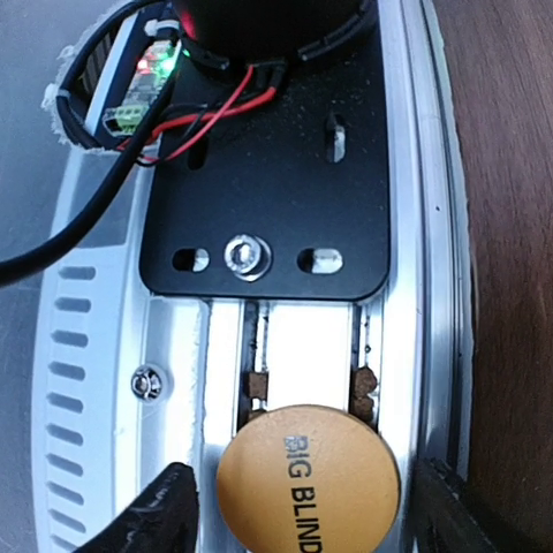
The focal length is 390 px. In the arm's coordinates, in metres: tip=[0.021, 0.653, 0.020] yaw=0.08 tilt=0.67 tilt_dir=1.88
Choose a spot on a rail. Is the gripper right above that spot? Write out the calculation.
Rail: pixel (303, 345)
Going straight down, the gripper lands at: (304, 484)
Error right in the image ≈ 0.001 m
Error up in the image ≈ 0.038 m
Image right, in the arm's axes = (cos(yaw), sin(yaw)) = (cos(0.08), sin(0.08)) = (0.997, 0.080)
Image up, in the arm's axes = (-sin(yaw), cos(yaw)) = (-0.080, 0.997)
Move = error right × image right + error up × image up = 0.001 × (0.997, 0.080) + 0.038 × (-0.080, 0.997) = (-0.002, 0.038) m
Goal = tip + move = (0.021, 0.653) + (-0.002, 0.038) = (0.019, 0.691) m
Length of the move = √((-0.002)² + 0.038²) = 0.038 m
Lined up (within 0.02 m)? 0.038 ≥ 0.02, so no
